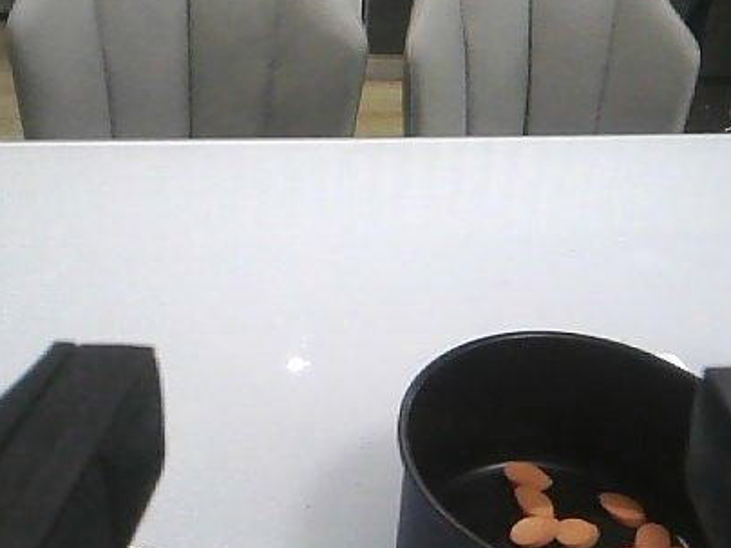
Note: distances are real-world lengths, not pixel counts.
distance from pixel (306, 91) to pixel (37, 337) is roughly 80 centimetres
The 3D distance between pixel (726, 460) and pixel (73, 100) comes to 127 centimetres.
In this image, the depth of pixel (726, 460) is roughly 10 centimetres.
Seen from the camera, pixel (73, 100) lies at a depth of 126 centimetres.
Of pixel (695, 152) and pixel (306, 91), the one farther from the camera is pixel (306, 91).
